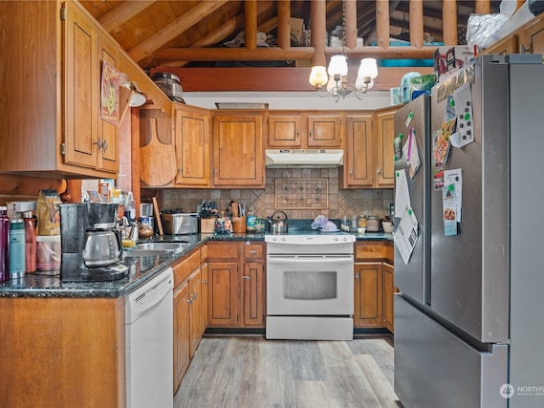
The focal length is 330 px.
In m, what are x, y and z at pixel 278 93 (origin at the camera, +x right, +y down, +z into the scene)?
(0.08, -1.29, 3.84)

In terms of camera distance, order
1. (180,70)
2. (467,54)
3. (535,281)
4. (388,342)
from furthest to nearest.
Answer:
(180,70), (388,342), (467,54), (535,281)

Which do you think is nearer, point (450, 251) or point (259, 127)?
point (450, 251)

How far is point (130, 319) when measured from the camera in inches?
52.4

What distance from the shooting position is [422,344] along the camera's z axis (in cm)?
173

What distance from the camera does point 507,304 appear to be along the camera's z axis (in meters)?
1.25

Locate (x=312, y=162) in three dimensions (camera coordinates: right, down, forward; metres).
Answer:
(0.42, -0.43, 3.46)

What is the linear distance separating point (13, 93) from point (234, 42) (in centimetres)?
285

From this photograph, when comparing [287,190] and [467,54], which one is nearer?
[467,54]

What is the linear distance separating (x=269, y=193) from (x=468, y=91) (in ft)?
8.82

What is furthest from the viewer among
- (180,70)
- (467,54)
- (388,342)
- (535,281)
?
(180,70)

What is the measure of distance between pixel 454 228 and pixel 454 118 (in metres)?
0.47

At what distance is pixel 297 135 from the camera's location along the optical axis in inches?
140

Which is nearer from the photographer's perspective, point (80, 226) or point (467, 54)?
point (80, 226)

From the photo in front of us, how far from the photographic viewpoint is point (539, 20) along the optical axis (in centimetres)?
166

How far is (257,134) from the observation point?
3.53 m

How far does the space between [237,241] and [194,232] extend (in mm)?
534

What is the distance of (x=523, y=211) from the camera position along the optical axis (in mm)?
1248

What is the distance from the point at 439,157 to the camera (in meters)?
1.53

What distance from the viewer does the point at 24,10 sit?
4.63 feet

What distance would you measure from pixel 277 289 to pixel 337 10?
3505mm

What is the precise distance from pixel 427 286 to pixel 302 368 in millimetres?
1383

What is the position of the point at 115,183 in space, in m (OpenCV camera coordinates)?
(-1.32, -0.17, 2.74)
